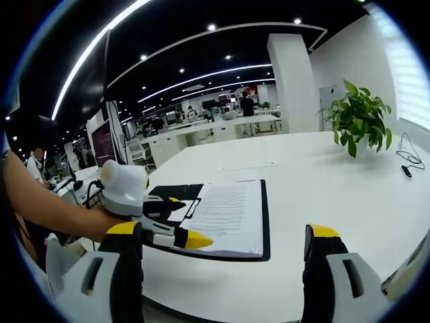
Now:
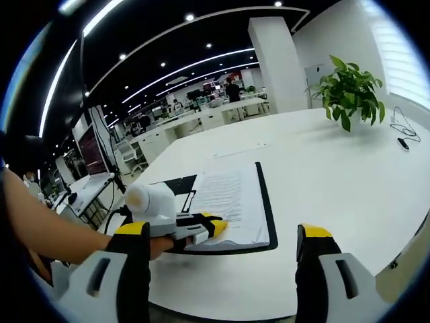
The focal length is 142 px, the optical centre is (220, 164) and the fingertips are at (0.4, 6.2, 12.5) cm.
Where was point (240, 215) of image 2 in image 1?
[240, 226]
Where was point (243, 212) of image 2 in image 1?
[243, 224]
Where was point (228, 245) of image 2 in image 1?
[225, 252]
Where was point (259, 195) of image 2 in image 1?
[259, 210]
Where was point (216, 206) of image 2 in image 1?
[218, 215]
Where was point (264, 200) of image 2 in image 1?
[264, 215]
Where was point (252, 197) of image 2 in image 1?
[254, 211]
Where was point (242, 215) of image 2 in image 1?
[242, 226]
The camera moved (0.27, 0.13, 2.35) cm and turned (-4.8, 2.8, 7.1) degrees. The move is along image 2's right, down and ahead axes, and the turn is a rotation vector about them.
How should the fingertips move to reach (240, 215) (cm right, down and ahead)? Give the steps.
Same point in image 1: (240, 226)
Lens distortion: small
With the camera's turn undone = (240, 226) rotated by (4.8, -2.8, -7.1) degrees = (239, 210)
Parallax in y = 210 − 215 = -5 px, too small to triangulate
Depth ≈ 29.0 cm
Right of the camera ≈ 4.3 cm
Down from the camera ≈ 11.0 cm
Offset = (right, down, depth) − fingertips = (4.3, 11.0, 29.0) − (0.4, 6.2, 12.5) = (3.9, 4.8, 16.5) cm
Between the fingers? no
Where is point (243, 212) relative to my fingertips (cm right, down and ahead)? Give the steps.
Same point in image 1: (243, 224)
Lens distortion: small
With the camera's turn undone = (243, 224) rotated by (4.8, -2.8, -7.1) degrees = (242, 207)
Parallax in y = 207 − 212 = -5 px, too small to triangulate
Depth ≈ 29.5 cm
Right of the camera ≈ 5.0 cm
Down from the camera ≈ 10.5 cm
Offset = (right, down, depth) − fingertips = (5.0, 10.5, 29.5) − (0.4, 6.2, 12.5) = (4.6, 4.3, 17.0) cm
Between the fingers? no
